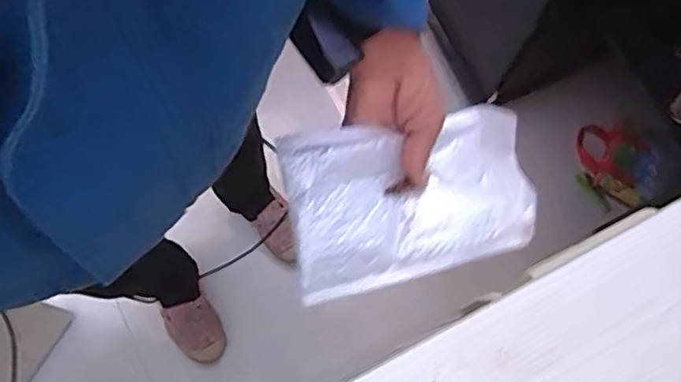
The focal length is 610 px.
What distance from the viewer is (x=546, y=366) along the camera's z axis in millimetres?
367

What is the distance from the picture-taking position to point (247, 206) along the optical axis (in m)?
1.222

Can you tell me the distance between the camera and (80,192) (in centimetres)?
24.0

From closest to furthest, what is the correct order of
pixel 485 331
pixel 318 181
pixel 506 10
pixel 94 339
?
pixel 485 331, pixel 318 181, pixel 506 10, pixel 94 339

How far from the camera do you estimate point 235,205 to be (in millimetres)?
1215

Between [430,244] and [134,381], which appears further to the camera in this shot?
[134,381]

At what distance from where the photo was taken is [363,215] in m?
0.466

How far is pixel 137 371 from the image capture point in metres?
1.192

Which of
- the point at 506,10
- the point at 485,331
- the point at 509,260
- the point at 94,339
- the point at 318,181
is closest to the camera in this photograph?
the point at 485,331

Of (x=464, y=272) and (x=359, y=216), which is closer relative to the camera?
(x=359, y=216)

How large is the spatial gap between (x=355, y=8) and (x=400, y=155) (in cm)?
12.7

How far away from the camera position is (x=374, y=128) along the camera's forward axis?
0.458m

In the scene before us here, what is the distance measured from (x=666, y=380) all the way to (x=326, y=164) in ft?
0.858

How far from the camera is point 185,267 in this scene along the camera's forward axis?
1.118 metres

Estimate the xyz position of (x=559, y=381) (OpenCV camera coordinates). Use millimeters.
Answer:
(131, 114, 366)

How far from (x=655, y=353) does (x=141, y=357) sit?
103.6cm

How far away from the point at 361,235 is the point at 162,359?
0.897 metres

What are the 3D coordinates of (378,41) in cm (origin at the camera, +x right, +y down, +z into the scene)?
(2.6, -10.3, 41.6)

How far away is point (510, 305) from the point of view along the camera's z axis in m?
0.379

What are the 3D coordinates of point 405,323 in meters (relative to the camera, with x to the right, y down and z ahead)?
(0.180, 0.362, 1.685)

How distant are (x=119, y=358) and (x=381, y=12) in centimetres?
100.2

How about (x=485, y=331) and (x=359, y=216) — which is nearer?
(x=485, y=331)

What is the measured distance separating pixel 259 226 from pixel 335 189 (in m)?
0.795
